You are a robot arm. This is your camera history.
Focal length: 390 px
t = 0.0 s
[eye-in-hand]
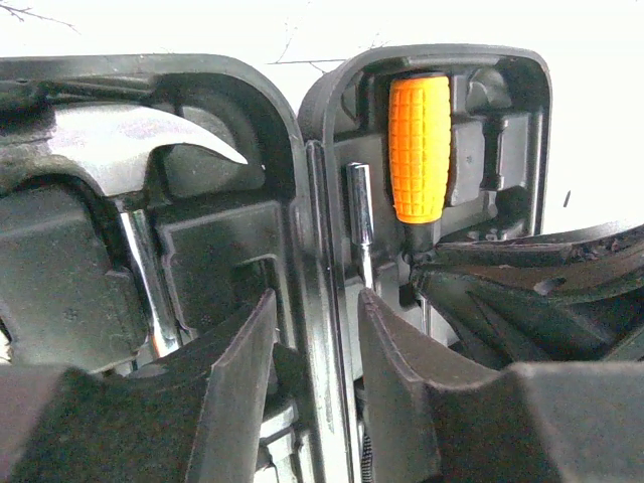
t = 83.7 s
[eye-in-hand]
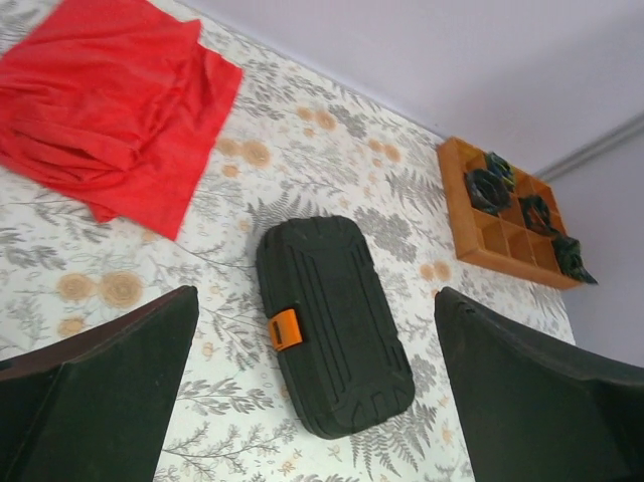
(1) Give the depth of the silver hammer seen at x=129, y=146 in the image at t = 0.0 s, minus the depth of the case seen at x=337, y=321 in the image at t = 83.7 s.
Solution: -324 mm
